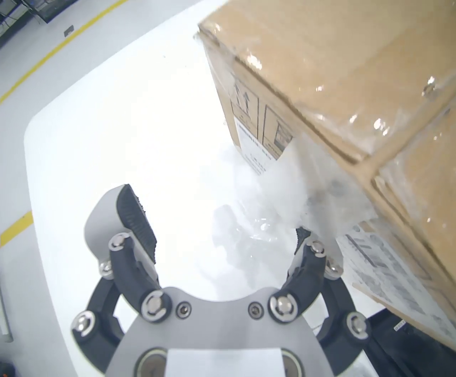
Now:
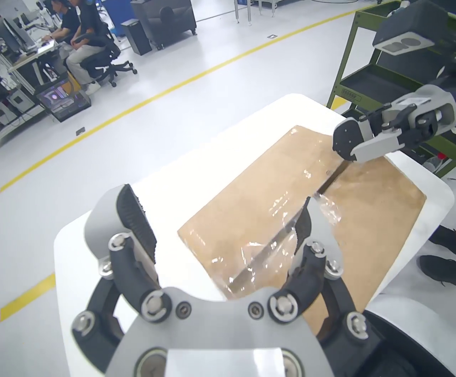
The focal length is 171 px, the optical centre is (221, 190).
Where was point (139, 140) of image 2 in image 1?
[138, 36]
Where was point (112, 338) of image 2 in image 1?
on the gripper
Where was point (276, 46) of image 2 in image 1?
out of view
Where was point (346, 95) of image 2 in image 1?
out of view
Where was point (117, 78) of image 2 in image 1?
out of view
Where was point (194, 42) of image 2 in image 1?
out of view
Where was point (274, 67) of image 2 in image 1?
out of view
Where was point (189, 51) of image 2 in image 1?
out of view
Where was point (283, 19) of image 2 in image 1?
out of view
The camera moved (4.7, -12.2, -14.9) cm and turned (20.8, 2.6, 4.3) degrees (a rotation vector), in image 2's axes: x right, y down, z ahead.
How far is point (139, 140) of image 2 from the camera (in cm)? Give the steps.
In image 1: (138, 36)
Lens distortion: too large to triangulate
Estimated depth: about 165.7 cm
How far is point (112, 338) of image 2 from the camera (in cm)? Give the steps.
In image 1: it moves with the camera, so can't triangulate
Estimated depth: about 6.3 cm
